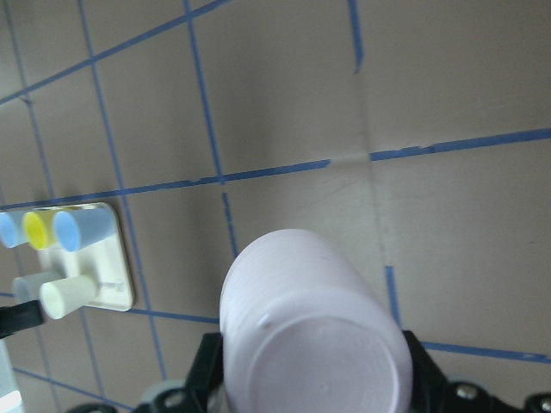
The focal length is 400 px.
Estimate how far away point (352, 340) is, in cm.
12.1
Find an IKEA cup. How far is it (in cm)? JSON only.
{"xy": [79, 228], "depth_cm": 69.9}
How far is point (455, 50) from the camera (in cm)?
41.3
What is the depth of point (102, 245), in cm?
80.6
